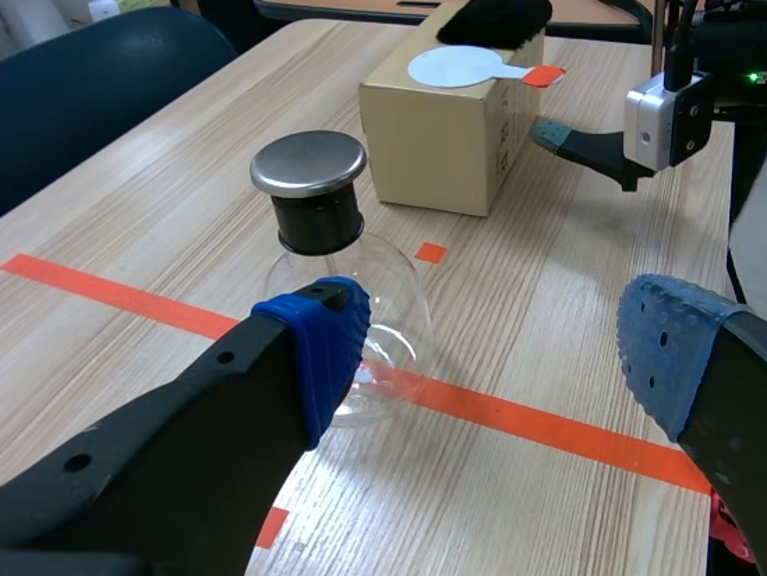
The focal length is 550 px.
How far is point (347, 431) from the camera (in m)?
0.31
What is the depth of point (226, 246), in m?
0.44
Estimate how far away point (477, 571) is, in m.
0.26
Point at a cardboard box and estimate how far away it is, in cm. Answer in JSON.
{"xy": [444, 145], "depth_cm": 40.7}
